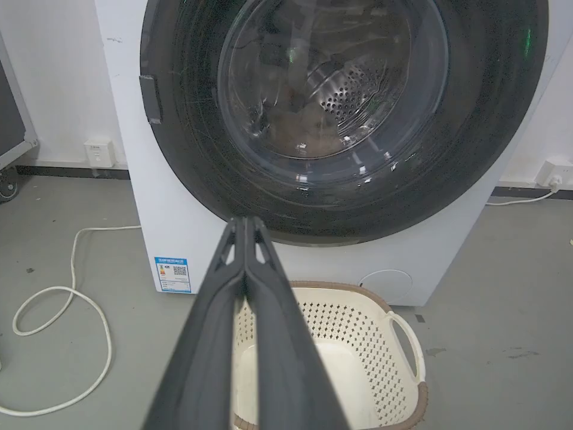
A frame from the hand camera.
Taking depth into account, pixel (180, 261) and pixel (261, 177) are 10 in apart.
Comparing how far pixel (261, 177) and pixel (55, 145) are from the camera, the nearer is pixel (261, 177).
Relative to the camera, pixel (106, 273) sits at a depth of 28 in.
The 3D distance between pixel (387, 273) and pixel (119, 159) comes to 39 in.
